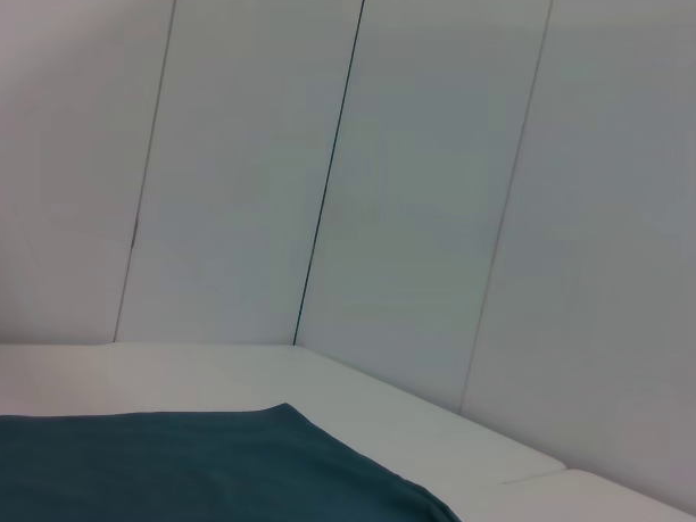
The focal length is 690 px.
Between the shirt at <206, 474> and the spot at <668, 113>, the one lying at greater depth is the spot at <668, 113>.
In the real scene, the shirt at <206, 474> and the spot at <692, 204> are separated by 26.6 inches, point to point.
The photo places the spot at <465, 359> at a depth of 43.4 inches.
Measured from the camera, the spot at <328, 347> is 51.6 inches away.
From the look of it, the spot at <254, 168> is 47.8 inches from the camera.
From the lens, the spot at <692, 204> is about 35.3 inches away.
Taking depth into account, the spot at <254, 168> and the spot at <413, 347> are 16.4 inches apart.
